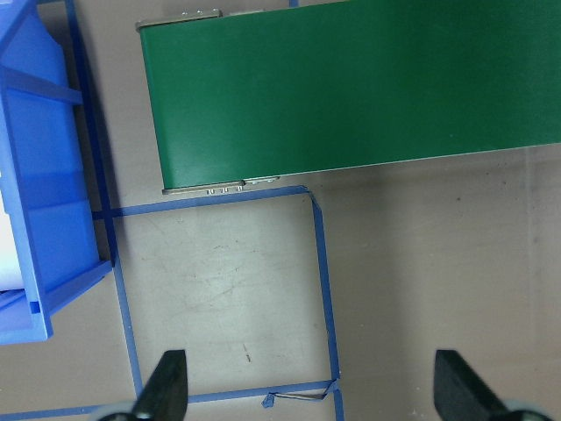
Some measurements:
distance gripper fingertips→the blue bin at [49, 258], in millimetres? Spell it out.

three hundred nine millimetres

